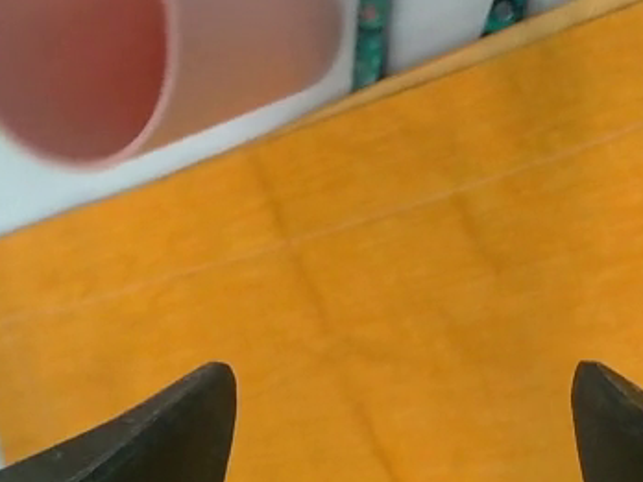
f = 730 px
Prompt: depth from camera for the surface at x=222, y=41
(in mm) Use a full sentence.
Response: The depth of the surface at x=222, y=41 is 227 mm.

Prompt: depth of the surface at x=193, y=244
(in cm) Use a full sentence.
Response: The camera sees the surface at x=193, y=244 at a depth of 37.7 cm.

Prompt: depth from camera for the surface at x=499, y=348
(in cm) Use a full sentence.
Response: The camera sees the surface at x=499, y=348 at a depth of 31.1 cm.

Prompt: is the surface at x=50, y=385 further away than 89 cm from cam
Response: No.

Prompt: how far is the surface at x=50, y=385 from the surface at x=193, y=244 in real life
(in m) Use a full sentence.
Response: distance from the surface at x=193, y=244 to the surface at x=50, y=385 is roughly 0.152 m

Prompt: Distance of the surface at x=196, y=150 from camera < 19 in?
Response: Yes.

